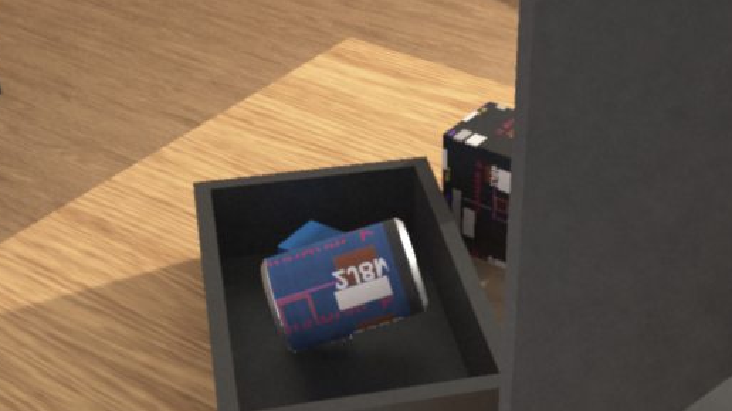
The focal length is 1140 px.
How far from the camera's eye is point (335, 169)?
97.7cm

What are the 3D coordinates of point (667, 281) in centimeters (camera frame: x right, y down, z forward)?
(16.1, 4.0, 59.5)

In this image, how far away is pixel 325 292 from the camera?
2.692 ft

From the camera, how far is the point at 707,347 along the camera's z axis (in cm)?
66.3

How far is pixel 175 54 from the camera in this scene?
287.6 centimetres

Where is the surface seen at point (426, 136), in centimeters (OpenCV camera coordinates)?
(6.2, -7.1, 117.1)

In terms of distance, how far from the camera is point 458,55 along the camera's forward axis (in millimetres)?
2838

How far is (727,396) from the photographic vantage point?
2.684 ft

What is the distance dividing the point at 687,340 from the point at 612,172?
0.17 meters

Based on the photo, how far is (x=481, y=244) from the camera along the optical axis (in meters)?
0.98

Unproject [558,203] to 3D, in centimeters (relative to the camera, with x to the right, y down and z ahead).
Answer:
(8.5, -0.1, 49.9)

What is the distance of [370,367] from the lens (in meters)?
0.87

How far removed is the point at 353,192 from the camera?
98.2cm

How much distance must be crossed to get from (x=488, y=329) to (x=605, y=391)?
19.4cm
